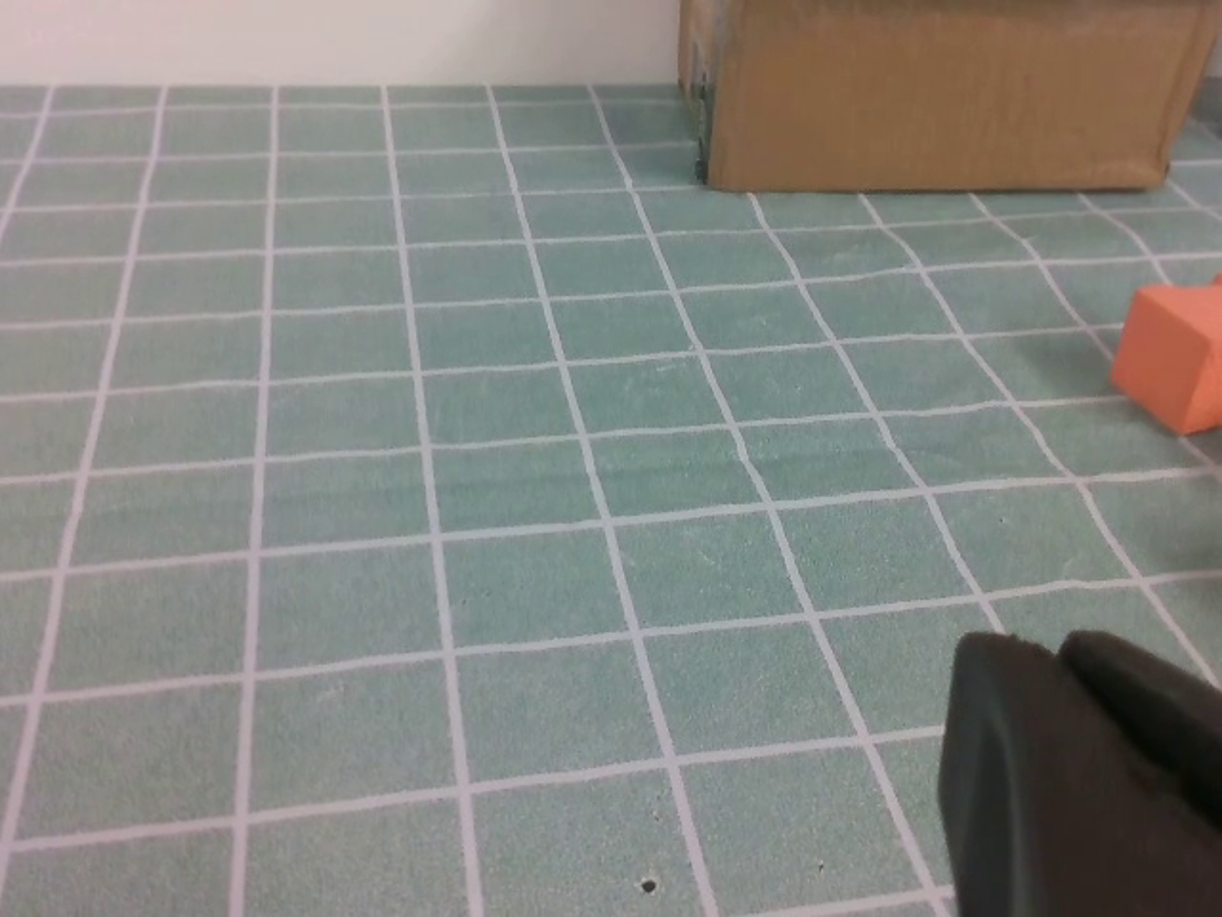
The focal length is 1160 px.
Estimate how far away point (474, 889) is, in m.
0.25
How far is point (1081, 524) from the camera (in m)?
0.34
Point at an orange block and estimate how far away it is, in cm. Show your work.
Location: (1169, 362)
Endpoints: (1166, 287), (1166, 425)
Span in pixels = 425 - 287 = 138 px
Real span ≈ 4.3 cm
Depth = focal length * real span / span in pixels = 1160 * 4.3 / 138 = 36.1 cm
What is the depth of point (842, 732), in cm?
28.2
